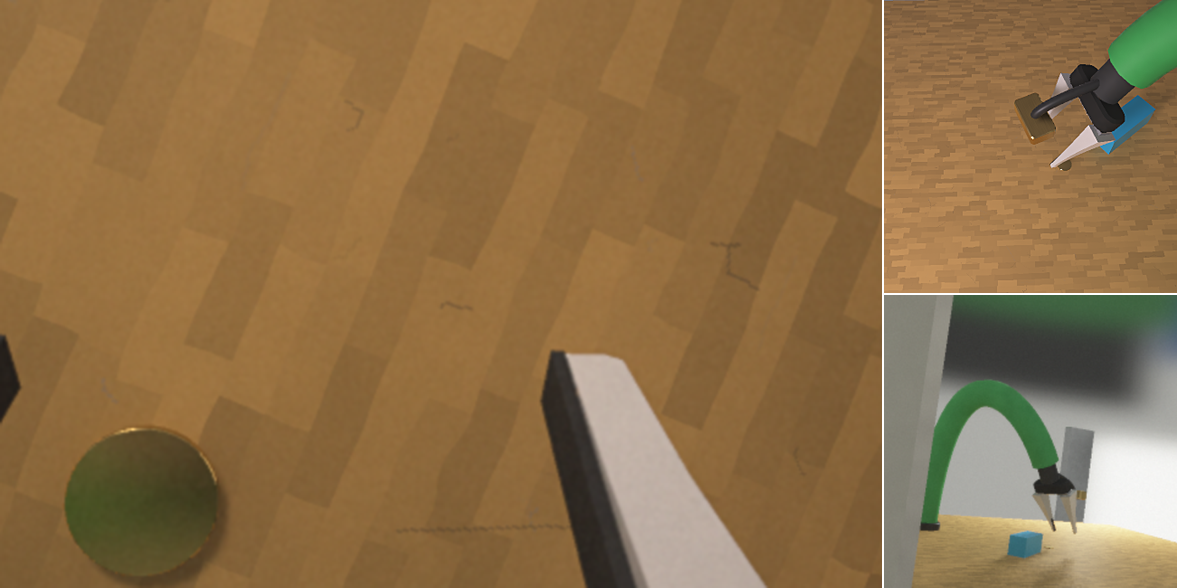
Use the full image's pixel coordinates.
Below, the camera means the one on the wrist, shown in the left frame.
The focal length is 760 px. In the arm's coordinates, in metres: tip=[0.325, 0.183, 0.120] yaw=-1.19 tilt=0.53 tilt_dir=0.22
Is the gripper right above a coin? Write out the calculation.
Coin: pixel (142, 500)
Spot straight below the gripper: (286, 312)
Gap right in the picture ≈ -0.024 m
Gap up in the picture ≈ -0.032 m
Picture right, in the arm's axes = (cos(yaw), sin(yaw)) = (cos(-1.19), sin(-1.19)) = (0.372, -0.928)
Picture up, in the arm's axes = (-sin(yaw), cos(yaw)) = (0.928, 0.372)
Move = gap right · picture right + gap up · picture up = -0.024 · (0.372, -0.928) + (-0.032) · (0.928, 0.372) = (-0.039, 0.010) m
Goal = tip + move = (0.325, 0.183) + (-0.039, 0.010) = (0.286, 0.193) m
Distance to move = √((-0.039)² + 0.010²) = 0.040 m
Lined up (within 0.02 m)? 0.040 ≥ 0.02, so no
